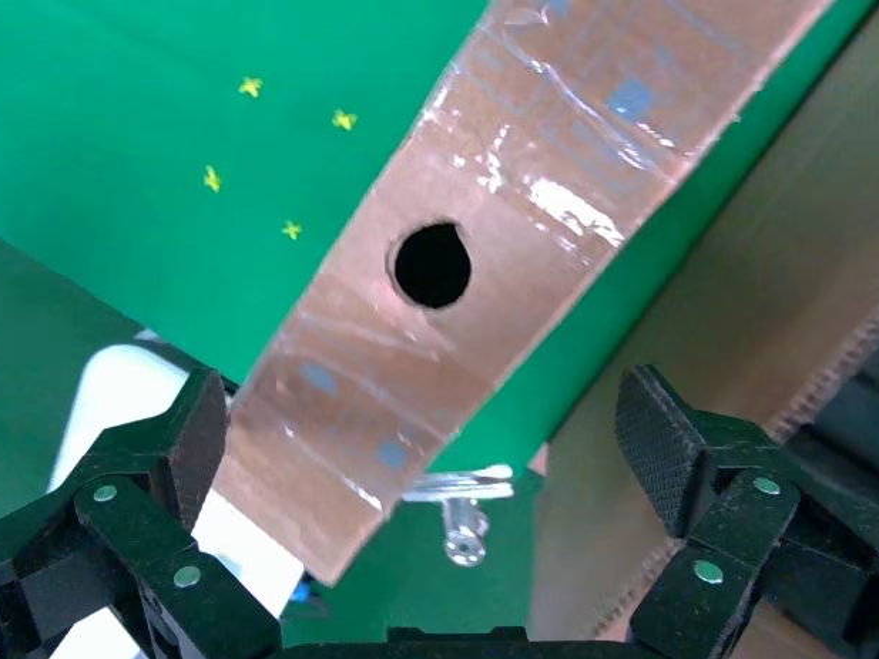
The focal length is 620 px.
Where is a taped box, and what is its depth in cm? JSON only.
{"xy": [406, 345], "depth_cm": 15.8}
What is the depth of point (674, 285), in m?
0.333
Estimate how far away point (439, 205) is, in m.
0.145
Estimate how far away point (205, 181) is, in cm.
39.3
